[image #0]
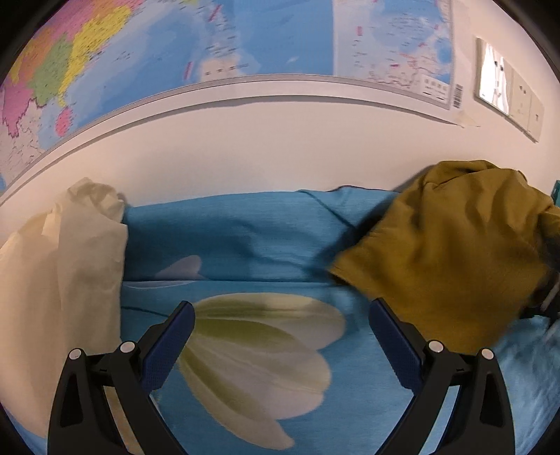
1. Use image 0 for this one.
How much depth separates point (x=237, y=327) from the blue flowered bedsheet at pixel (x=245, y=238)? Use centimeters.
4.8 centimeters
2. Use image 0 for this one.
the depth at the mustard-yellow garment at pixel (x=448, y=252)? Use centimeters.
13.0 centimeters
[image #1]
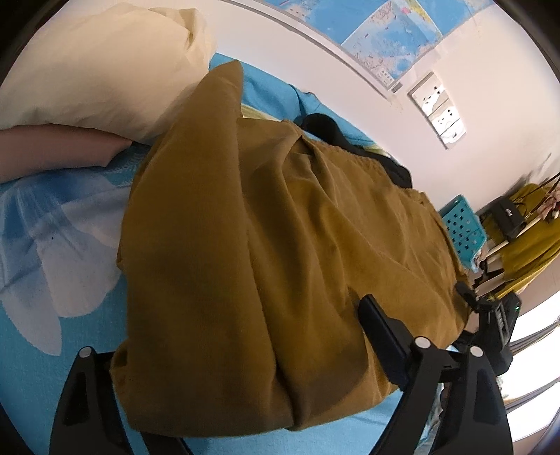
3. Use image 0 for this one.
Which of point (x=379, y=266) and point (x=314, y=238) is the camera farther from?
point (x=314, y=238)
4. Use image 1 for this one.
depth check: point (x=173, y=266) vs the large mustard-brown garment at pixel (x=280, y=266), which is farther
the large mustard-brown garment at pixel (x=280, y=266)
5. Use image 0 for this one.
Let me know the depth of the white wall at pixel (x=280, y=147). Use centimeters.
17.4 centimeters
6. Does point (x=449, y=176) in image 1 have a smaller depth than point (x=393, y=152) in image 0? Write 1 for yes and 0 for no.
0
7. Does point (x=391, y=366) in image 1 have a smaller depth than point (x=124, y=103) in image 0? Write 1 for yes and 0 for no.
1
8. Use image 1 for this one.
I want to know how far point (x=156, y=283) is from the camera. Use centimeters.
6.1 centimeters
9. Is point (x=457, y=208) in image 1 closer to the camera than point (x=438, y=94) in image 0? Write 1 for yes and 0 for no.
0
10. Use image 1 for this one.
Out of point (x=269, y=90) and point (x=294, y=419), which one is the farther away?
point (x=269, y=90)
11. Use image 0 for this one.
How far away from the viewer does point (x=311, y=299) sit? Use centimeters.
16.6 centimeters
